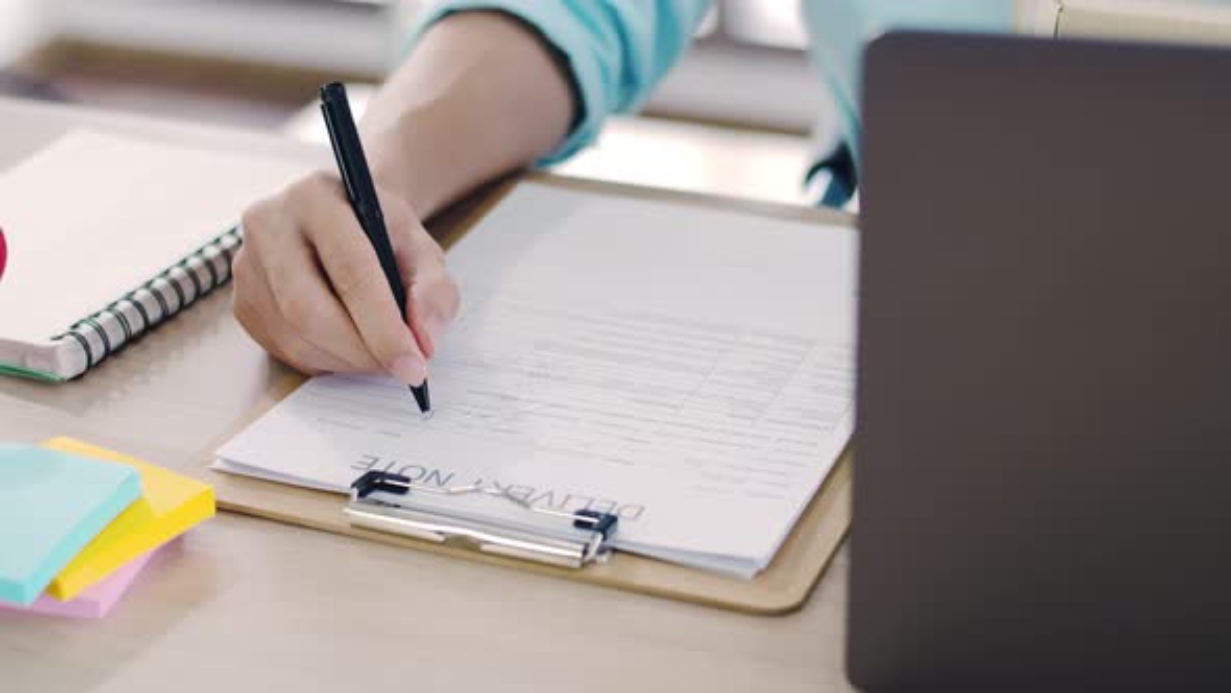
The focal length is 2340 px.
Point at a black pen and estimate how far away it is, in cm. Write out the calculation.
Location: (364, 203)
Edge pixels: (326, 86), (430, 412)
Size in pixels = sqrt((430 - 326)^2 + (412 - 86)^2) = 342 px
True size ≈ 14.1 cm
Distance from the camera = focal length * true size / size in pixels = 2340 * 14.1 / 342 = 96.5 cm
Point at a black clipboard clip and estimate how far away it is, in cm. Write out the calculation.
Location: (480, 520)
Edge pixels: (351, 497), (610, 543)
Size in pixels = sqrt((610 - 351)^2 + (543 - 497)^2) = 263 px
True size ≈ 9.8 cm
Distance from the camera = focal length * true size / size in pixels = 2340 * 9.8 / 263 = 87.2 cm
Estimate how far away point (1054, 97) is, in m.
0.682
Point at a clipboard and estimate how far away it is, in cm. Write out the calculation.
Location: (620, 568)
Edge pixels: (232, 431), (846, 512)
Size in pixels = sqrt((846 - 232)^2 + (512 - 431)^2) = 619 px
True size ≈ 22.8 cm
Distance from the camera = focal length * true size / size in pixels = 2340 * 22.8 / 619 = 86.2 cm
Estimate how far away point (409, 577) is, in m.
0.852
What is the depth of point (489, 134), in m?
1.162
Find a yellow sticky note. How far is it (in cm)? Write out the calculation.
Location: (134, 522)
Edge pixels: (46, 591), (186, 476)
Size in pixels = sqrt((186 - 46)^2 + (591 - 476)^2) = 181 px
True size ≈ 6.6 cm
Distance from the camera = focal length * true size / size in pixels = 2340 * 6.6 / 181 = 85.3 cm
